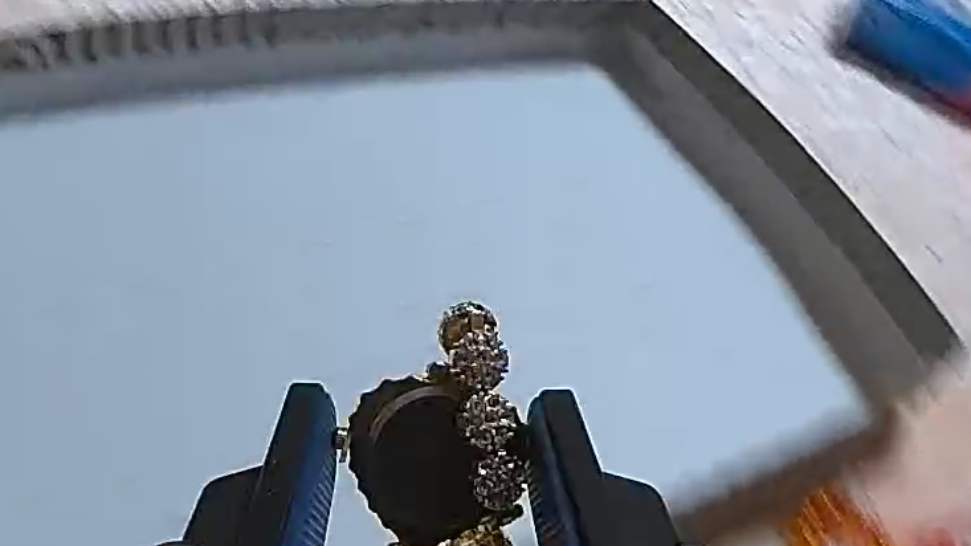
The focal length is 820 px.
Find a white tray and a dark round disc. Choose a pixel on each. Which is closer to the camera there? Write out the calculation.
White tray: pixel (117, 236), depth ≈ 25.5 cm
Dark round disc: pixel (411, 457), depth ≈ 11.8 cm
Comparison: 11.8 < 25.5
Closer to the camera: dark round disc
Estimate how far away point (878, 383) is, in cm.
26.3
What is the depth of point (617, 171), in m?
0.326
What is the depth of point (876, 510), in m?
0.228
